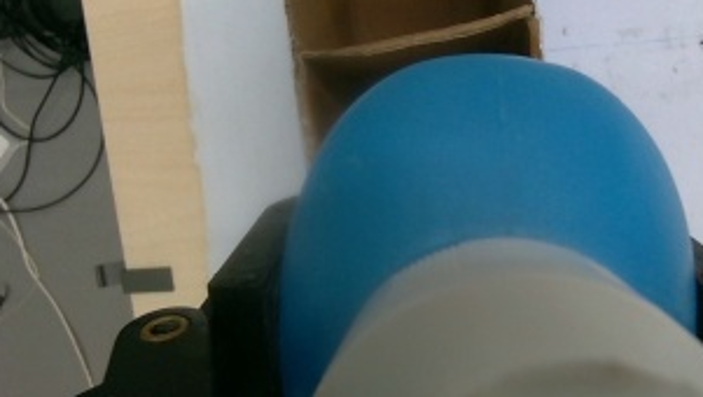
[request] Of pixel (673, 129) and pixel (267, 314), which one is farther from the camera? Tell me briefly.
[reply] As for pixel (267, 314) and pixel (673, 129), the farther away is pixel (673, 129).
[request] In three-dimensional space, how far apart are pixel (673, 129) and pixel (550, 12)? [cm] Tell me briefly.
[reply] A straight line from pixel (673, 129) to pixel (550, 12) would be 12.1 cm long.
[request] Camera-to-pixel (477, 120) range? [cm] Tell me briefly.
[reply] Pixel (477, 120) appears at a camera distance of 8.9 cm.
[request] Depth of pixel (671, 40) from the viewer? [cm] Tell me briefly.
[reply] Seen from the camera, pixel (671, 40) lies at a depth of 32.7 cm.
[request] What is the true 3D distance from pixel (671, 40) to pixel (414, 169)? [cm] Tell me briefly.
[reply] Measured in 3D, the distance from pixel (671, 40) to pixel (414, 169) is 33.6 cm.
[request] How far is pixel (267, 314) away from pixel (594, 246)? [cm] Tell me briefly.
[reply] The real-world distance between pixel (267, 314) and pixel (594, 246) is approximately 5.6 cm.
